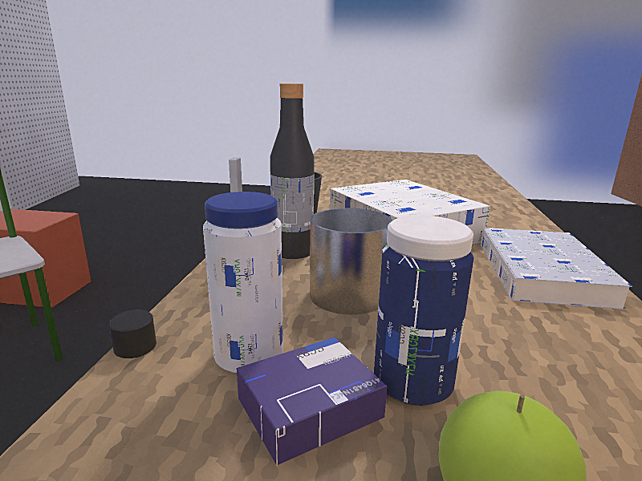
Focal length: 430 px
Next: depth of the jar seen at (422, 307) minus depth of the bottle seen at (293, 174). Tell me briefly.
Around -26.3 centimetres, I think.
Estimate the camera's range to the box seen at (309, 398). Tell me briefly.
Around 30.1 centimetres.
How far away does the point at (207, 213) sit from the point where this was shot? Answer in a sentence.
It's 33.0 centimetres away.
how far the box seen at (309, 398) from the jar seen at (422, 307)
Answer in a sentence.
I'd say 10.1 centimetres.
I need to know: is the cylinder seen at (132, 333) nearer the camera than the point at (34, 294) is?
Yes
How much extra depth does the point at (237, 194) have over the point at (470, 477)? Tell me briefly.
13.4 centimetres farther.
